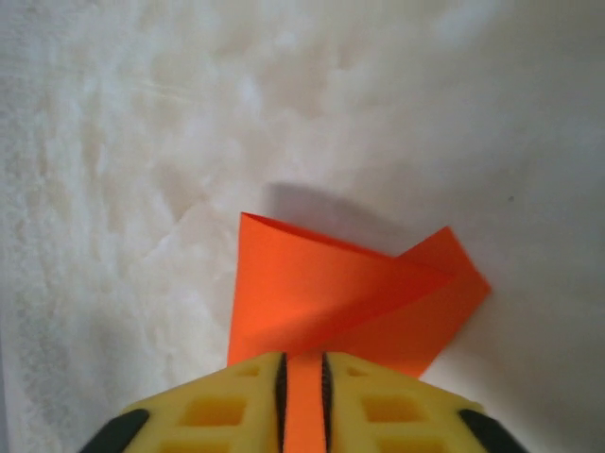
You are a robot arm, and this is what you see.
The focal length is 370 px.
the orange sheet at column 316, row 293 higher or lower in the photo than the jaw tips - higher
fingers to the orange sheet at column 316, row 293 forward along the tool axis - 0.02 meters
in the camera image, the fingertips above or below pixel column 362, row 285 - below
